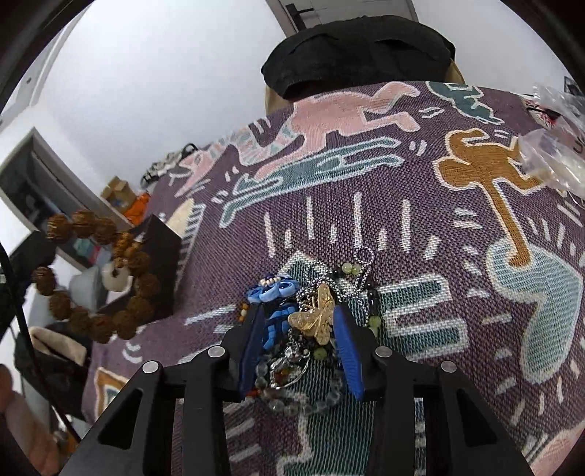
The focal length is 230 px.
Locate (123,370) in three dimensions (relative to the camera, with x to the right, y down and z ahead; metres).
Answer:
(-0.229, 0.157, 0.201)

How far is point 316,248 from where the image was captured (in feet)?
0.62

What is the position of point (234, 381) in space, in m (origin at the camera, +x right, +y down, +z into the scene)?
(-0.021, 0.044, 0.065)

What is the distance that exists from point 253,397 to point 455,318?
0.490ft

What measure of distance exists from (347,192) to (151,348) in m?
0.27

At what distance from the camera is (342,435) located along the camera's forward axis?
0.338 ft

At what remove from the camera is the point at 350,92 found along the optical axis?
0.27m

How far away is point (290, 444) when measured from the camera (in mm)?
109

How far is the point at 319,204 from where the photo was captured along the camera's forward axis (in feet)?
0.70

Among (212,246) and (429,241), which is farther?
(212,246)

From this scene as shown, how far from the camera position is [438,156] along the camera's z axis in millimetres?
187

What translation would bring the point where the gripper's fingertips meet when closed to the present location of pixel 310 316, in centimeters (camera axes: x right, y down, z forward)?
(0.8, 0.3, 0.6)

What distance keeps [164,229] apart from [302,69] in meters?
0.44

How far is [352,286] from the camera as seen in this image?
6.21 inches

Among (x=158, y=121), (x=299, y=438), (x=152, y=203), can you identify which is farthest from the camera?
(x=158, y=121)

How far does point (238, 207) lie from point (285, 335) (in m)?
0.18

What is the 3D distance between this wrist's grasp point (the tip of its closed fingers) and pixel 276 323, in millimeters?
22

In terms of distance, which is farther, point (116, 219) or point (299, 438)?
point (116, 219)

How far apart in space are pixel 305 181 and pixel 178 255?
185 mm

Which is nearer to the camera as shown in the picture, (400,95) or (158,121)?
(400,95)

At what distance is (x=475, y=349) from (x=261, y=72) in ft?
2.17

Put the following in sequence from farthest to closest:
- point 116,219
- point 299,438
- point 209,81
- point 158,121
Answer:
point 116,219
point 158,121
point 209,81
point 299,438

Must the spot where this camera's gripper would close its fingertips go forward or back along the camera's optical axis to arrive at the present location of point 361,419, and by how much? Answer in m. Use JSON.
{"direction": "back", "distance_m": 0.024}

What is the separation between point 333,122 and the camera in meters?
0.29

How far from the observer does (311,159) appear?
26.4 cm

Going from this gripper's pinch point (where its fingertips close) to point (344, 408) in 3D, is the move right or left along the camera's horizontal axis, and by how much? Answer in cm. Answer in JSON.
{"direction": "right", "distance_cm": 2.9}

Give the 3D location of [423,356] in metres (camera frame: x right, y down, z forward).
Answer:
(0.079, 0.064, 0.112)
